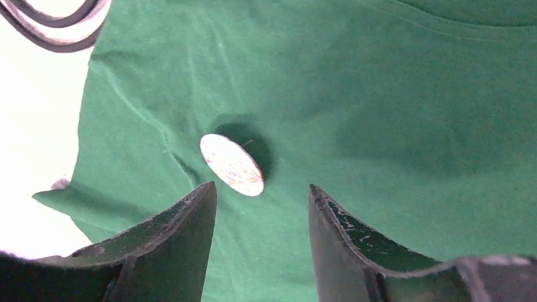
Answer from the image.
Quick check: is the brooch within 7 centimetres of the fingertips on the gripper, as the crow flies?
yes

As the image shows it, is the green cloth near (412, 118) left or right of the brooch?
right

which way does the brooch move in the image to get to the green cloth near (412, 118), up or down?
up

